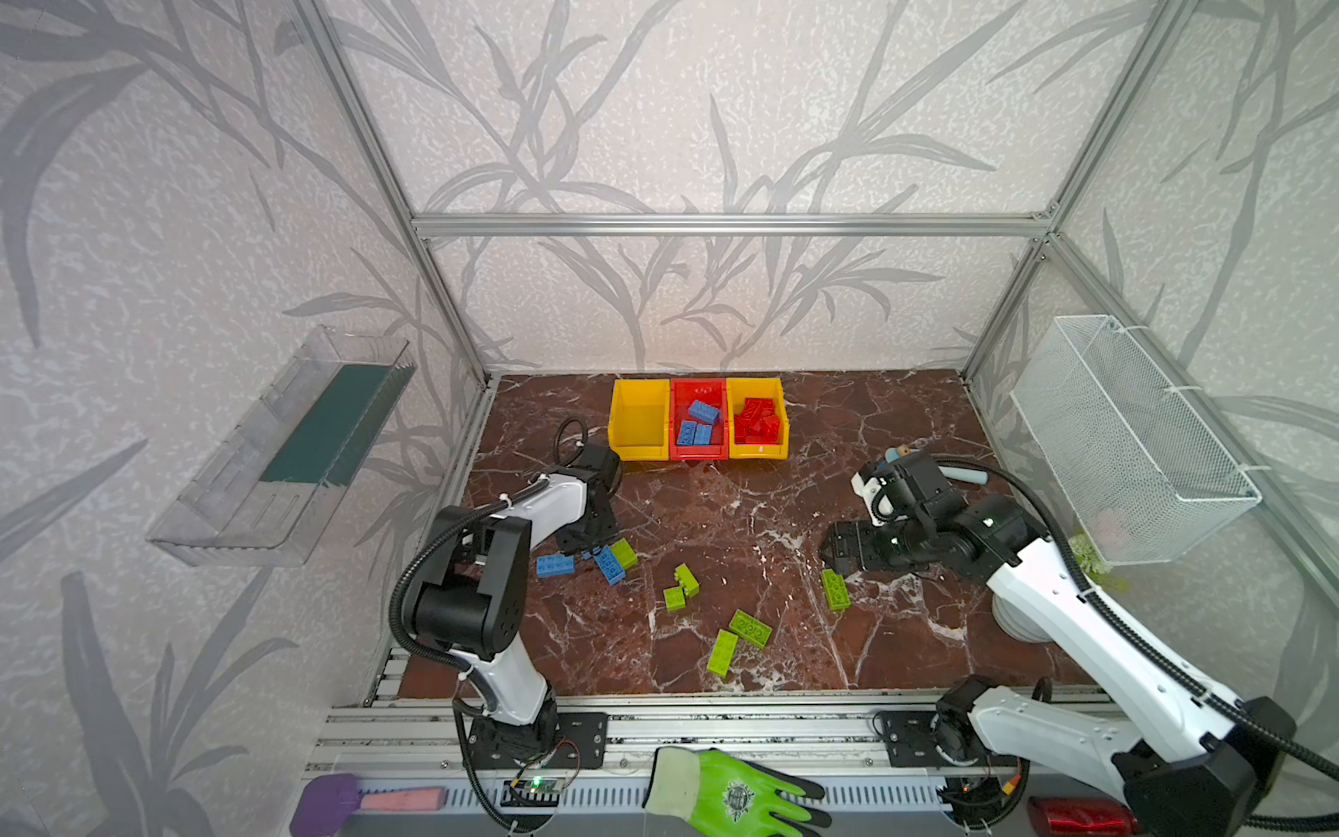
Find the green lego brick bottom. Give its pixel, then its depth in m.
(723, 650), 0.817 m
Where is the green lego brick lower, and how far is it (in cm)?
(743, 623), 84.1 cm
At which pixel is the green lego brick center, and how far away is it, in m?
(684, 577), 0.887 m
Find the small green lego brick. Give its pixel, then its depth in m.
(674, 598), 0.874 m
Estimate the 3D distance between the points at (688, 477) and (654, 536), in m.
0.146
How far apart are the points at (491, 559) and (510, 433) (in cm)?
68.1
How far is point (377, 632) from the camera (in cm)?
89.2
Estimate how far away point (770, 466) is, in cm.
106.8
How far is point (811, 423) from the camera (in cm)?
114.3
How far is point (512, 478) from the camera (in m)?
1.050
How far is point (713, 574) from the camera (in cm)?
91.7
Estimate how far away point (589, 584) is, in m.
0.905
